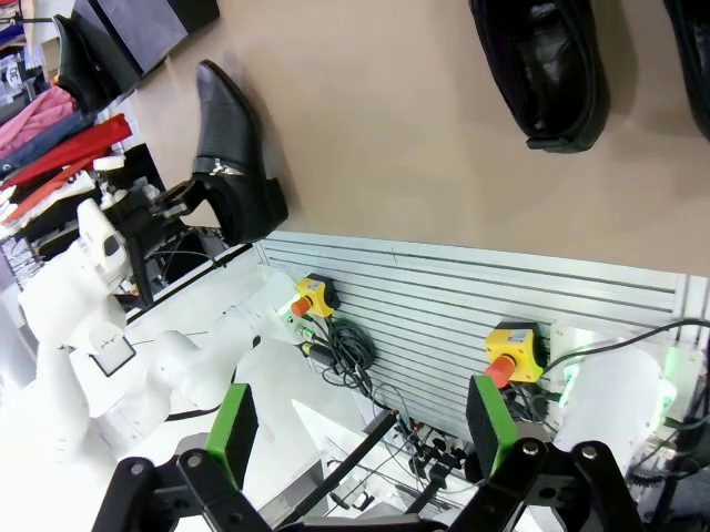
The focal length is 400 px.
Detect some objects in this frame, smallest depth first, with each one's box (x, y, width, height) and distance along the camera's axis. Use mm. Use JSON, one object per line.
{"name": "black shoe box", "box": [71, 0, 149, 93], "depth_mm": 529}
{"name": "yellow emergency stop box", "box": [485, 323, 62, 59], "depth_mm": 553}
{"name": "yellow emergency stop box", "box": [292, 274, 47, 44], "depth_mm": 897}
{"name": "pink garment", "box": [0, 86, 75, 72], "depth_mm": 1400}
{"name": "blue denim garment", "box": [0, 112, 95, 66], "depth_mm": 1443}
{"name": "red folded garment", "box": [0, 114, 132, 77], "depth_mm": 1574}

